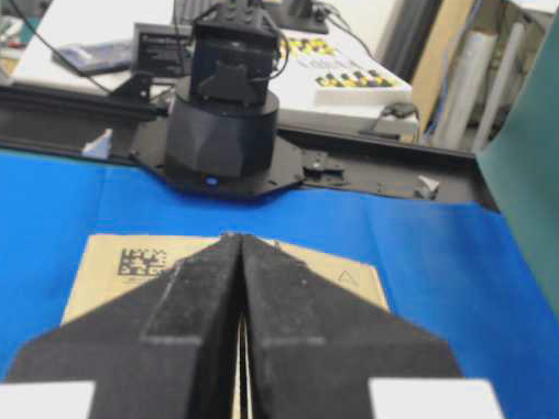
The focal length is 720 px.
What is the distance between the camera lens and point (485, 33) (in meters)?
2.635

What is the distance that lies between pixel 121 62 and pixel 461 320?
75.9 centimetres

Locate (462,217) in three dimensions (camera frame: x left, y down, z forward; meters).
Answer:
(-0.211, 0.009, 0.835)

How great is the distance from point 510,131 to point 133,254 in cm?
58.4

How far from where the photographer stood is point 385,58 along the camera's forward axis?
2.251 m

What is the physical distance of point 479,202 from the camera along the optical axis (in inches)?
35.15

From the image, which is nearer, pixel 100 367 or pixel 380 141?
pixel 100 367

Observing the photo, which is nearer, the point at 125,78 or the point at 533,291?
the point at 533,291

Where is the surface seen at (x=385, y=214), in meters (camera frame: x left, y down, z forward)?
(-0.118, 0.006, 0.804)

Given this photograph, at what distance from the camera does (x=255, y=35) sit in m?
0.724

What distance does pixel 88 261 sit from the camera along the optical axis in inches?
18.54

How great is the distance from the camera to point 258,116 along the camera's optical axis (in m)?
0.778

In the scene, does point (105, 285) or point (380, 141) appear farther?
point (380, 141)

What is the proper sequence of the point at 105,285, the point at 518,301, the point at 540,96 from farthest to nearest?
the point at 540,96 > the point at 518,301 > the point at 105,285

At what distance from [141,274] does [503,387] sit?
1.027ft

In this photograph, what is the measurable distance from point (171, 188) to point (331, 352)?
74.5cm

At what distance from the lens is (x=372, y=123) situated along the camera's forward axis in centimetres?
114.6

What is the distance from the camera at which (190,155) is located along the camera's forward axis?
802 millimetres

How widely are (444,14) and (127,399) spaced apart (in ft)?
7.883

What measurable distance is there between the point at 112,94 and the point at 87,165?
25.5 cm

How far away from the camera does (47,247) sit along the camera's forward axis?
668 millimetres

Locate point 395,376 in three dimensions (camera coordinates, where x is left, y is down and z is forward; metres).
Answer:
(-0.011, 0.016, 0.070)

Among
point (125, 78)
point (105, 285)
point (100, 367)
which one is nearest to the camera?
point (100, 367)
